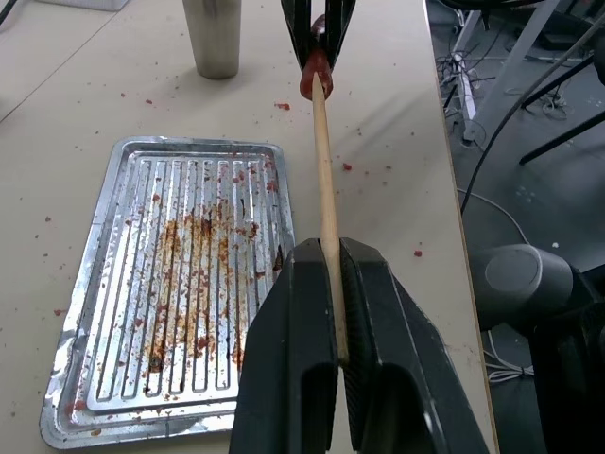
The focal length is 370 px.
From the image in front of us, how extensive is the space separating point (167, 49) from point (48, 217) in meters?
0.27

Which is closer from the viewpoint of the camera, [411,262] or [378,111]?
[411,262]

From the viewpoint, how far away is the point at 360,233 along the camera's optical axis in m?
0.28

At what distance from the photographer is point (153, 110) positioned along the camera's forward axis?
1.200 ft

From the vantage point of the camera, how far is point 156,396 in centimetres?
19.9

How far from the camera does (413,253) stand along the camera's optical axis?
0.885 ft

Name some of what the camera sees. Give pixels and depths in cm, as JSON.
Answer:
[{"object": "plain grey steel cup", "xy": [213, 39], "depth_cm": 36.8}]

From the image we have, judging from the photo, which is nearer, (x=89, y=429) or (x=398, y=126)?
(x=89, y=429)

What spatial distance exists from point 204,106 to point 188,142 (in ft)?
0.25

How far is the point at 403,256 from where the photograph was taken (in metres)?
0.27

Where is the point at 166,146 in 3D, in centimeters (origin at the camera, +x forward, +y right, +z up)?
(31.5, -11.2, 7.0)

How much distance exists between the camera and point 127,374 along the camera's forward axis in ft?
0.67

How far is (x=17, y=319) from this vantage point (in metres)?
0.23

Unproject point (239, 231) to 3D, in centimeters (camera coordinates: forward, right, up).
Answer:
(27.3, -4.4, -0.1)

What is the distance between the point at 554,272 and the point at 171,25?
546mm

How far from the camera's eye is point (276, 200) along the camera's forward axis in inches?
11.55

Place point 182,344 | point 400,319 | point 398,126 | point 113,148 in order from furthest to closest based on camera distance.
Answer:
point 398,126, point 113,148, point 182,344, point 400,319

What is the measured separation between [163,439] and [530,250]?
15.66 inches
